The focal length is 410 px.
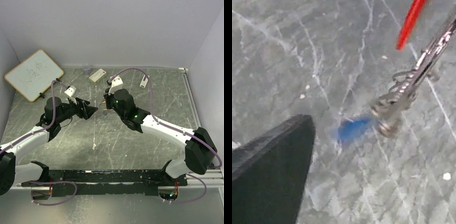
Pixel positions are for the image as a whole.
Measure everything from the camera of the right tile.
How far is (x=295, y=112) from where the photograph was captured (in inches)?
14.07

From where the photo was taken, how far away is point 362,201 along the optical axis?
333mm

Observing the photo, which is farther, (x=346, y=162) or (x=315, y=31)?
(x=315, y=31)

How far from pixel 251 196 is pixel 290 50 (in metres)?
0.295

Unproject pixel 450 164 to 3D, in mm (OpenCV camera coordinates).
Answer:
(96, 48, 362)

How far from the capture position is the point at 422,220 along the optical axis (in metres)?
0.335

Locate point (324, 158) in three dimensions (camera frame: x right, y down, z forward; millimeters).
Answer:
(-14, 37, 344)

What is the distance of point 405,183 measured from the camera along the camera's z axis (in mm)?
347

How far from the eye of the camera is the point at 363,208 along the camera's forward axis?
33.1 cm

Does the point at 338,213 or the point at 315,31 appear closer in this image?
the point at 338,213

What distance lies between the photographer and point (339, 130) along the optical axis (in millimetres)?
357

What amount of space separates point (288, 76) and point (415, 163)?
13.7cm

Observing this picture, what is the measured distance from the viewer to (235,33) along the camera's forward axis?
382 mm

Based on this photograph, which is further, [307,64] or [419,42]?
[419,42]

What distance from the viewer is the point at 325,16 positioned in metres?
0.411

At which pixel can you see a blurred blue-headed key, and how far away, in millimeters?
(353, 130), 356 millimeters

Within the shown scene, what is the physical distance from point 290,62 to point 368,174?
0.405ft

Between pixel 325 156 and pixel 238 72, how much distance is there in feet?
0.340

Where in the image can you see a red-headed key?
(415,8)
